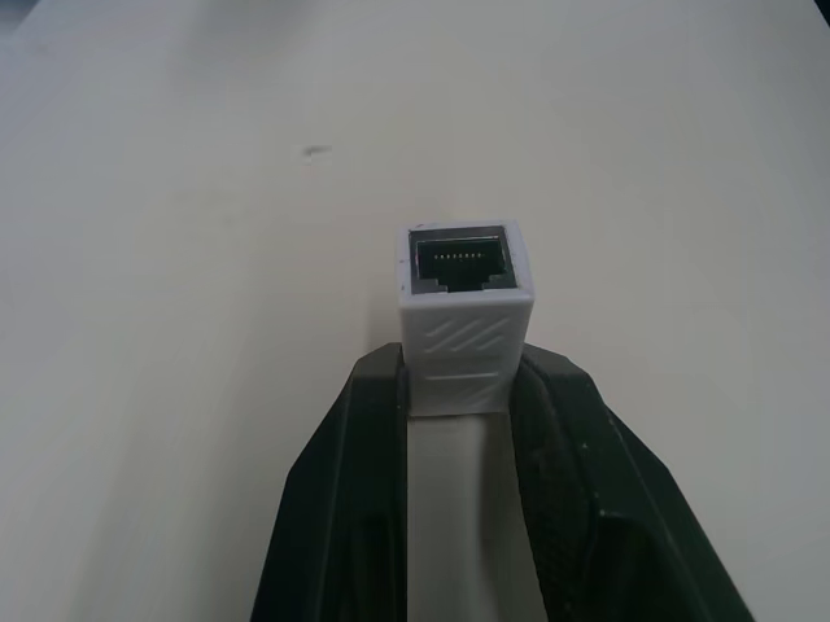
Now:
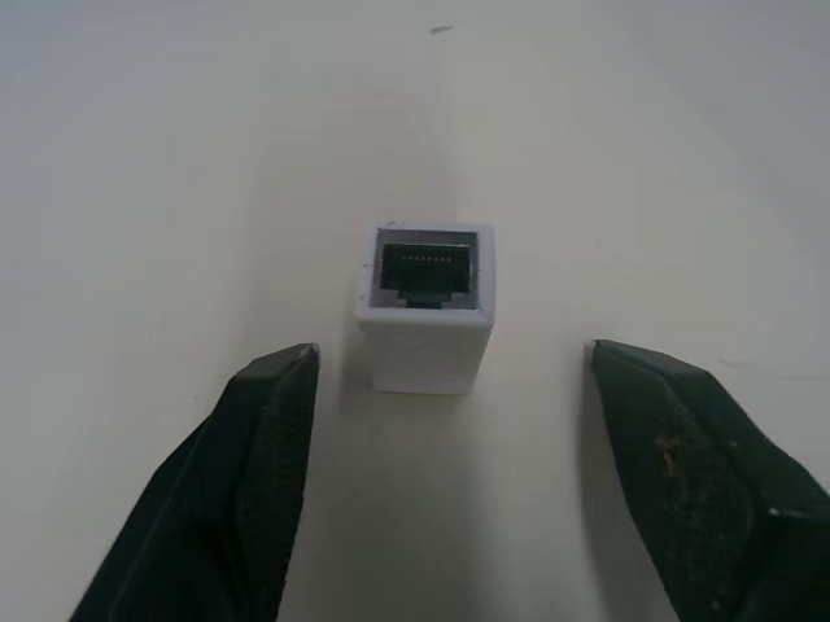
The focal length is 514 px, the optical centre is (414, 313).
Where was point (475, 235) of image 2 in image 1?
moved
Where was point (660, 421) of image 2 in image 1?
on the gripper
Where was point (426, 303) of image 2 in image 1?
moved
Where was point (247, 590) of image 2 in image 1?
on the gripper
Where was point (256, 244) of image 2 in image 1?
[73, 378]
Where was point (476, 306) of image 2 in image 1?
moved
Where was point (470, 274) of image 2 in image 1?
moved
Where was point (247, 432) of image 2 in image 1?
on the gripper
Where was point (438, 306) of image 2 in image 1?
moved
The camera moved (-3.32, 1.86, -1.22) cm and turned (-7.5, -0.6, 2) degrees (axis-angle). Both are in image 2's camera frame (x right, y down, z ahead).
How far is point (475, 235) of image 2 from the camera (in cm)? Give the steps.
In image 1: it moved, so can't triangulate
Depth ≈ 8.4 cm
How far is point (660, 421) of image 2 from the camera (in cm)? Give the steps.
In image 1: it moves with the camera, so can't triangulate
Depth ≈ 7.4 cm
